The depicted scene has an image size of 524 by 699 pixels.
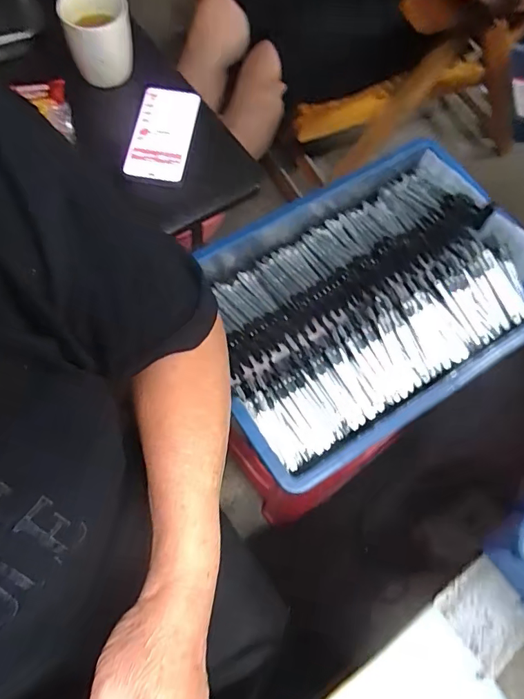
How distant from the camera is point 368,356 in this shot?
55.0cm

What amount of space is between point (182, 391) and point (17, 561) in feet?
0.434

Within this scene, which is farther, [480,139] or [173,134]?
[480,139]

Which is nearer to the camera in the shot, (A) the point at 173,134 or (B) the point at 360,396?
(B) the point at 360,396

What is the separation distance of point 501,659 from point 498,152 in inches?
54.30

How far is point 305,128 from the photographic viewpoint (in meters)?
0.923

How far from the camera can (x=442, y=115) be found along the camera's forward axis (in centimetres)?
132.7

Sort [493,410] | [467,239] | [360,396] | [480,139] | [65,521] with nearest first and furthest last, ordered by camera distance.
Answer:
[65,521] < [360,396] < [467,239] < [493,410] < [480,139]

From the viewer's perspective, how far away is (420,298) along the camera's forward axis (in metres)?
0.571

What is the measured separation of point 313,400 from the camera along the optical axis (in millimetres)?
524

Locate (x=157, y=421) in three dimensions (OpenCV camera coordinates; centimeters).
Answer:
(-6.6, 4.6, 28.0)

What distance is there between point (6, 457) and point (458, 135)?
1.492 metres

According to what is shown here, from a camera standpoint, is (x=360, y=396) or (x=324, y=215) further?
(x=324, y=215)

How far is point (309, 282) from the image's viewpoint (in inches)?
22.63

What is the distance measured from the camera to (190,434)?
281 millimetres

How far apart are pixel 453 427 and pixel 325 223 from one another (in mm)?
555

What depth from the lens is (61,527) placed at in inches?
8.80

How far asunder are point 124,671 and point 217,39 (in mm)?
1026

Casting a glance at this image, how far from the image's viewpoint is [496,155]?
1.376m

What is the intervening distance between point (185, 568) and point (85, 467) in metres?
0.078

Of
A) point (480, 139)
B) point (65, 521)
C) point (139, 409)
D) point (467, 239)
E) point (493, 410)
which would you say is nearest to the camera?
point (65, 521)

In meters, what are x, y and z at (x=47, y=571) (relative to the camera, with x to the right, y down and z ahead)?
(-0.113, 0.117, 0.222)

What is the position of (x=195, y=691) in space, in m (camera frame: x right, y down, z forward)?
(-0.033, 0.169, 0.206)
